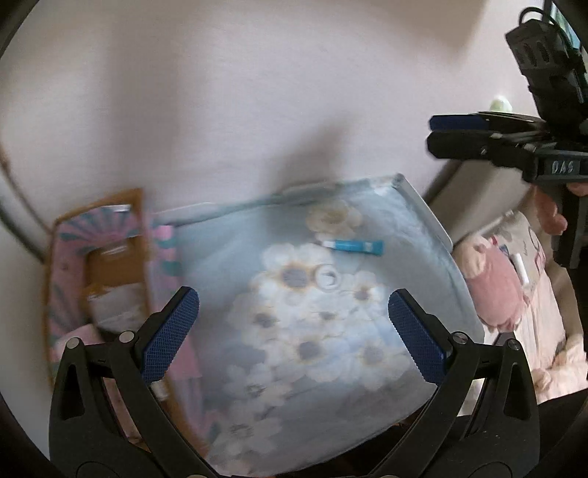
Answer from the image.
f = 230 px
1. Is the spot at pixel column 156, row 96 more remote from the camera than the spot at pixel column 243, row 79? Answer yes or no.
No.
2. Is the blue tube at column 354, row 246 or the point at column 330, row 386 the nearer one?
The point at column 330, row 386.
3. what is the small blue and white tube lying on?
the flower-patterned surface
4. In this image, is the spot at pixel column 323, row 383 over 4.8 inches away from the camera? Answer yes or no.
Yes.
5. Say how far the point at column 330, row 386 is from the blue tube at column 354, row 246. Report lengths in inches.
About 9.2 inches.
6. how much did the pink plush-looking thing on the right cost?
can't tell from the photo
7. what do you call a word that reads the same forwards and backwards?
it's called a palindrome.
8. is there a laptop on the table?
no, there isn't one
